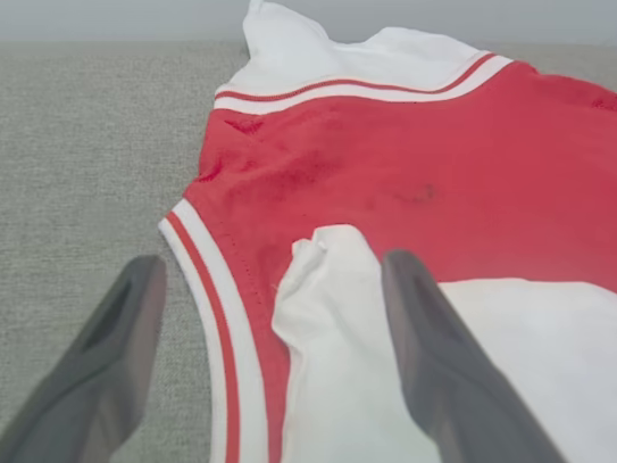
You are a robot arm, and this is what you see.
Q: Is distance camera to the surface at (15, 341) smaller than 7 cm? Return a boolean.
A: false
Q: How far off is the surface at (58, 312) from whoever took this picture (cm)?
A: about 18.1 cm
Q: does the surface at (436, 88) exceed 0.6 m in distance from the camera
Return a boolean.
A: false
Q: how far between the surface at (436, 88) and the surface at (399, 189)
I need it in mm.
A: about 84 mm
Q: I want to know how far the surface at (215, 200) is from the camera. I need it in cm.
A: about 21.0 cm
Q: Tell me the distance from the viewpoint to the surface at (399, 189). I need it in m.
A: about 0.231 m
